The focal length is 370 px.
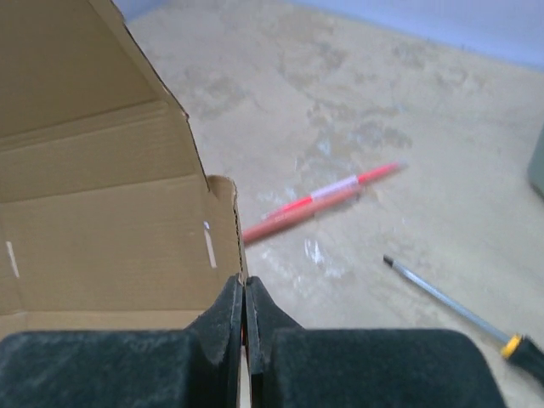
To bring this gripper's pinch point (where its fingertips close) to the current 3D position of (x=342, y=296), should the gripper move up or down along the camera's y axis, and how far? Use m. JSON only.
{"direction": "down", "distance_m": 0.045}

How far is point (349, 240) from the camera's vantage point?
0.327 meters

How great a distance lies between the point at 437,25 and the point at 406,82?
5.18 inches

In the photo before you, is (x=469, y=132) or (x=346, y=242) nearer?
(x=346, y=242)

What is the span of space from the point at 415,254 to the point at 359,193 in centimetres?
7.9

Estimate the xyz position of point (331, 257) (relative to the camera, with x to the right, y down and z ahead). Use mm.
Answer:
(50, 46, 320)

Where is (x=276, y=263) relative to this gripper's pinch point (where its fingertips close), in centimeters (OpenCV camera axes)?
(1.5, 2.4, 17.5)

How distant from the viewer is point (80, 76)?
0.581ft

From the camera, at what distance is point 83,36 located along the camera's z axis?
0.161 m

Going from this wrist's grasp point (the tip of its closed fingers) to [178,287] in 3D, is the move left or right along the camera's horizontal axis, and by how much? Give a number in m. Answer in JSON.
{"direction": "left", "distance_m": 0.047}

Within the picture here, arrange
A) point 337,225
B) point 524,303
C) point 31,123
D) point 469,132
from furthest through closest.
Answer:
point 469,132
point 337,225
point 524,303
point 31,123

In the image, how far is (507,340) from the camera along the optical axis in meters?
0.254

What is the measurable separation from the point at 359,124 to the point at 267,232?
17.4 cm

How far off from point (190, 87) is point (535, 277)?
44.8cm

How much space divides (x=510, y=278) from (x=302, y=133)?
242 millimetres

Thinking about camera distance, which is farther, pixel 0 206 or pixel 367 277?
pixel 367 277

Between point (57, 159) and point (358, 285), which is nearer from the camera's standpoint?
point (57, 159)

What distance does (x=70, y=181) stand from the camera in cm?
21.7

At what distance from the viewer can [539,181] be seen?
1.057 ft

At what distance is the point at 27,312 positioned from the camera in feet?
0.796

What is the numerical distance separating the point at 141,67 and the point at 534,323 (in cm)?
30.2

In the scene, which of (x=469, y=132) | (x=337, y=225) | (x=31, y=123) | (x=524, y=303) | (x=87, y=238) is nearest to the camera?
(x=31, y=123)

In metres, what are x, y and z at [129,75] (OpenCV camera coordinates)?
(-0.070, -0.063, 0.178)

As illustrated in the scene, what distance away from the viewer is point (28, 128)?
0.664 feet

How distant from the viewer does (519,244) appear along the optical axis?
30.6 cm

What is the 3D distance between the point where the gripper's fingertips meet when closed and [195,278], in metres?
0.083

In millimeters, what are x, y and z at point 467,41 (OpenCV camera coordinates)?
(254, -213, 496)
